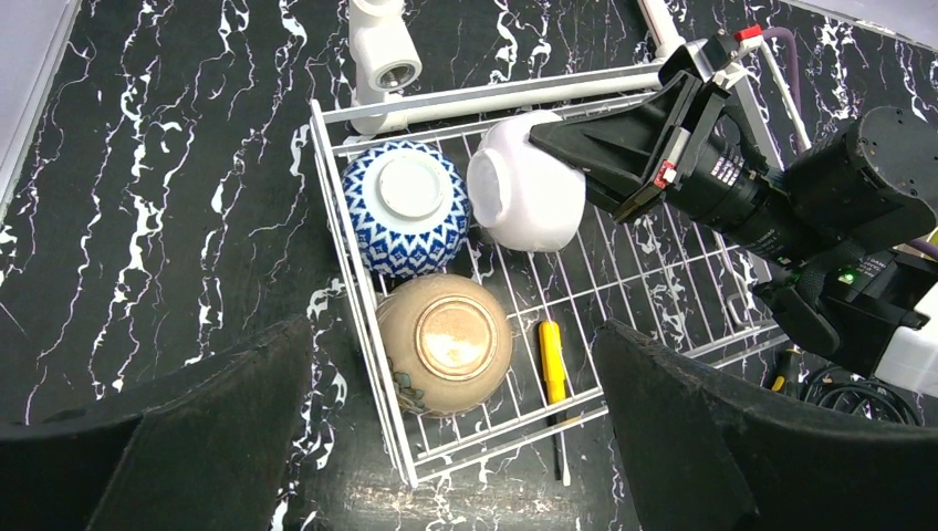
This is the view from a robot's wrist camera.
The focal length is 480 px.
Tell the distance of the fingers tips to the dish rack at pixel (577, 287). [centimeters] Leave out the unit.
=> 35.1
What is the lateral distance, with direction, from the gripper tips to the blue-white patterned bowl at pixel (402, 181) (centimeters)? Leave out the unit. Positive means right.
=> -4.0
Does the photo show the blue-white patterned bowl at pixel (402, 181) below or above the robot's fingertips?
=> Above
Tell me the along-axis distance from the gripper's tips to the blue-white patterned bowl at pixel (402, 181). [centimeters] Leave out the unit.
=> 19.1
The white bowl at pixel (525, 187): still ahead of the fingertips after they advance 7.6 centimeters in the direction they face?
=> Yes
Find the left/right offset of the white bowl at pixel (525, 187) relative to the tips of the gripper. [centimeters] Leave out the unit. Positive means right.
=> 4.7
